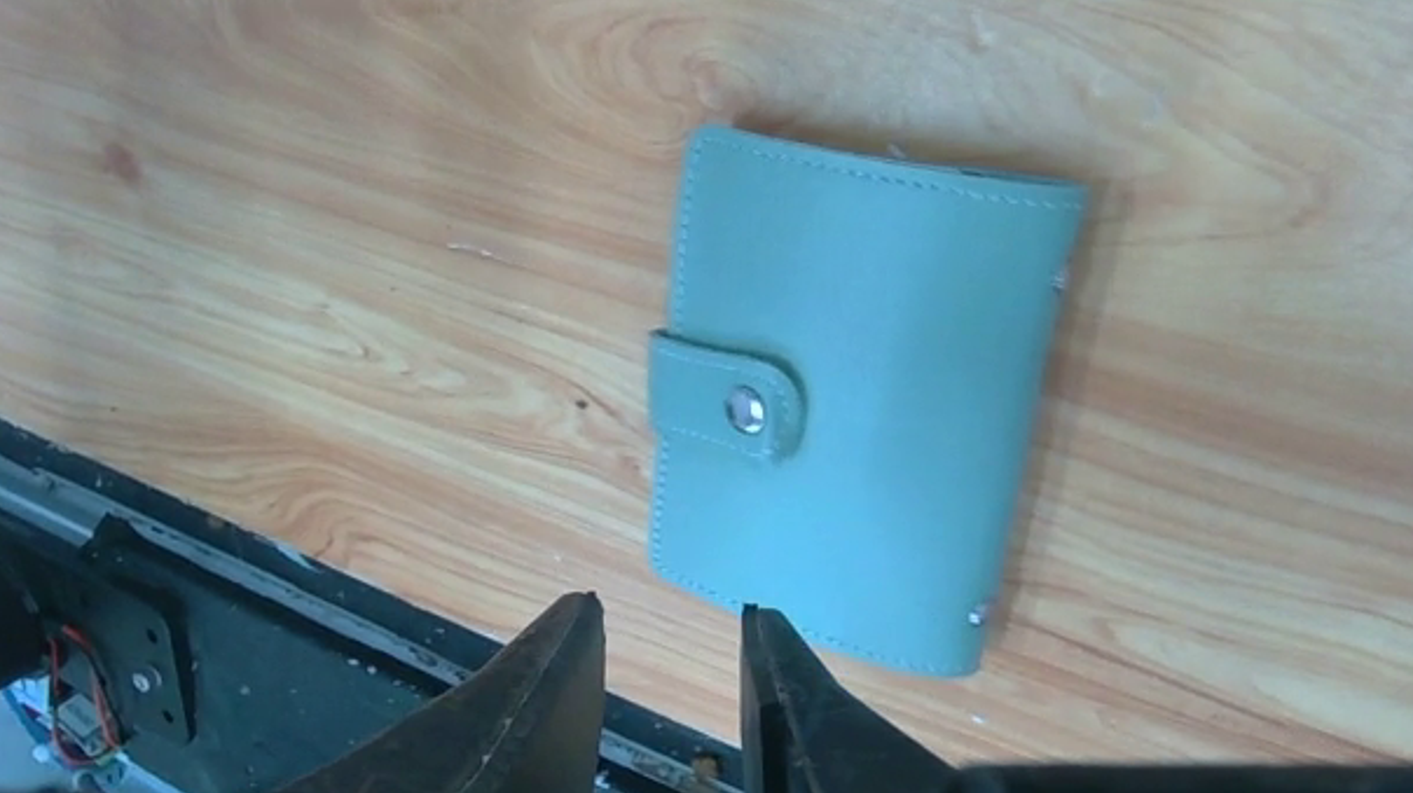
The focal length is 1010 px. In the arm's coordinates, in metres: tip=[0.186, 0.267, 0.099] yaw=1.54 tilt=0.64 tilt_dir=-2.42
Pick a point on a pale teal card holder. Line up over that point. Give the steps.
Pale teal card holder: pixel (866, 270)
Spot straight below the gripper: (836, 459)
Offset right in the picture ≈ 0.006 m
Offset up in the picture ≈ 0.039 m
Picture right, in the arm's axes = (cos(yaw), sin(yaw)) = (cos(1.54), sin(1.54)) = (0.031, 1.000)
Picture up, in the arm's axes = (-sin(yaw), cos(yaw)) = (-1.000, 0.031)
Move = offset right × picture right + offset up × picture up = 0.006 × (0.031, 1.000) + 0.039 × (-1.000, 0.031) = (-0.039, 0.007) m
Goal = tip + move = (0.186, 0.267) + (-0.039, 0.007) = (0.147, 0.274) m
Distance to move = √((-0.039)² + 0.007²) = 0.040 m
Lined up already (within 0.02 m)? 0.040 ≥ 0.02, so no
